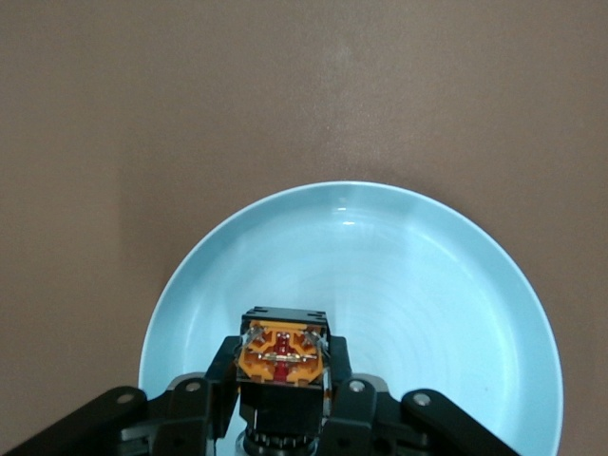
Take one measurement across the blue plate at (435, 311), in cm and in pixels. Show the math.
True size ~ 16.5 cm
Opposite edges: (172, 276), (552, 335)
Size in the image = sqrt((552 - 172)**2 + (335 - 276)**2) = 385 px
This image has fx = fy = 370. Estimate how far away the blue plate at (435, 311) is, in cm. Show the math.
Distance = focal length * true size / size in the image = 370 * 16.5 / 385 = 15.9 cm
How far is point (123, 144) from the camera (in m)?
0.185
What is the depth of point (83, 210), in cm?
18.5
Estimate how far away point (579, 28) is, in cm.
17.8
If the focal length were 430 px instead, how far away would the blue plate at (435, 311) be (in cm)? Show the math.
Distance = focal length * true size / size in the image = 430 * 16.5 / 385 = 18.4 cm
